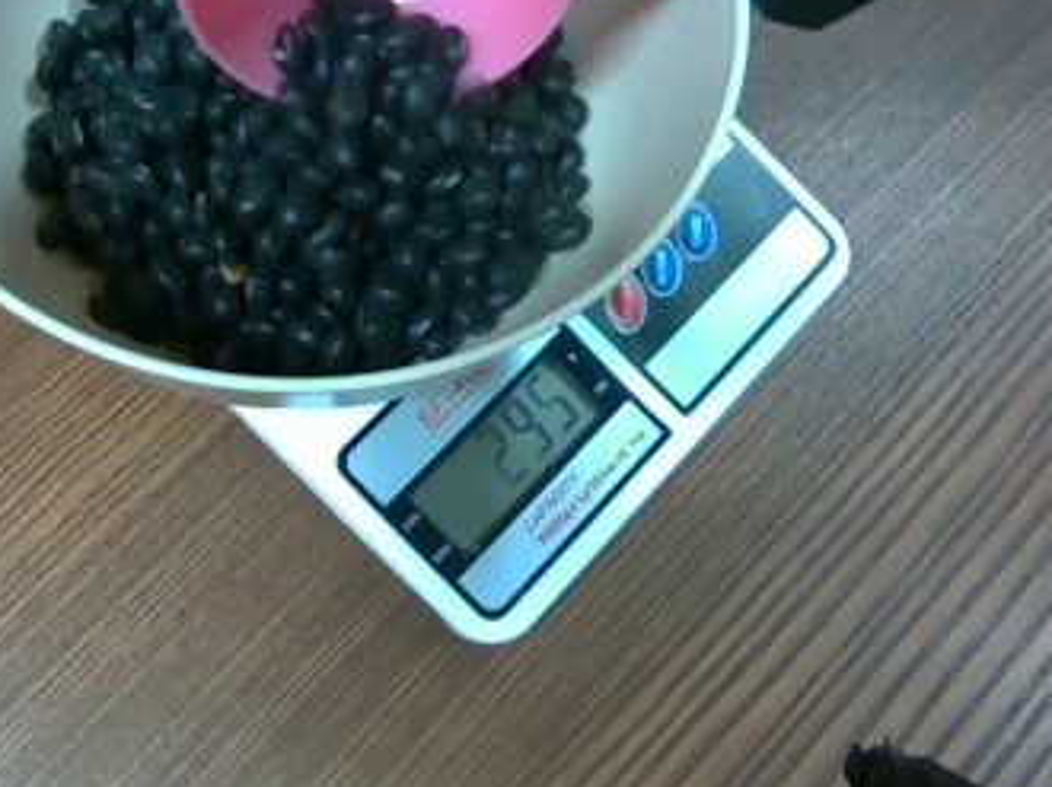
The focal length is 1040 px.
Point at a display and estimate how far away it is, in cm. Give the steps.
Location: (511, 447)
Endpoints: (437, 527), (576, 382)
Apparent size = √((576 − 437)² + (527 − 382)²) = 201 px
Actual size ≈ 5.1 cm
Distance = focal length × actual size ÷ apparent size = 1040 × 5.1 ÷ 201 = 26.4 cm
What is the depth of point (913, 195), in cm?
30.5
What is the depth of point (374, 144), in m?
0.22
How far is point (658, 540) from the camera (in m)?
0.27
